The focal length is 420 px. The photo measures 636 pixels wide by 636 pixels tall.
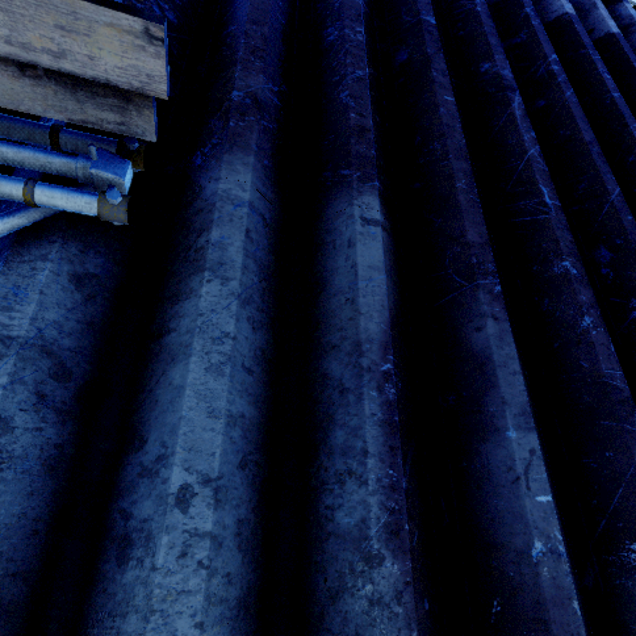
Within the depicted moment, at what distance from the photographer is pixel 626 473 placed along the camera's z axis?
1371 mm

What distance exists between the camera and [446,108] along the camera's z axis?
2174mm

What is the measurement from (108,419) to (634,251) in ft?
7.86

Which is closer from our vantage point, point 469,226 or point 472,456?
point 472,456

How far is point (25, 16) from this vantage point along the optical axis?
3.08 feet

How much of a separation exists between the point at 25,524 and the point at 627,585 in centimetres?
171

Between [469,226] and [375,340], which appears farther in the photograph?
[469,226]

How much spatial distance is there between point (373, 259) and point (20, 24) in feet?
3.56

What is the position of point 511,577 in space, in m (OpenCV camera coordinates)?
(0.56, 0.74, 1.14)

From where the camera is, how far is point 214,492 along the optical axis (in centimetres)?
103

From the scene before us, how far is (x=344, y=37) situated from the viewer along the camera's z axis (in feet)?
7.40

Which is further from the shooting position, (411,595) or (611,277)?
(611,277)

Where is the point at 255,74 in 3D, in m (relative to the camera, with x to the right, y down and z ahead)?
(-0.26, -1.05, 1.89)

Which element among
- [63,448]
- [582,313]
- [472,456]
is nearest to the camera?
[63,448]

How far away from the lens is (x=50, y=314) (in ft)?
3.88

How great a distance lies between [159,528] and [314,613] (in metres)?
0.44

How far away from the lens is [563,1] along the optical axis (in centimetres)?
354

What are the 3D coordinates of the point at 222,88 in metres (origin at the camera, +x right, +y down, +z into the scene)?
(-0.39, -0.97, 1.86)

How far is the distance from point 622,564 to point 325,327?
49.0 inches

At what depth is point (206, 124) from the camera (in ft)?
5.82

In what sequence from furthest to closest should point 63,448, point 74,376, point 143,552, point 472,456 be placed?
1. point 472,456
2. point 74,376
3. point 63,448
4. point 143,552

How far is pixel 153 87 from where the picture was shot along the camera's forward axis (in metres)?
1.06

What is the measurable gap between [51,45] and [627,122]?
3.27 metres
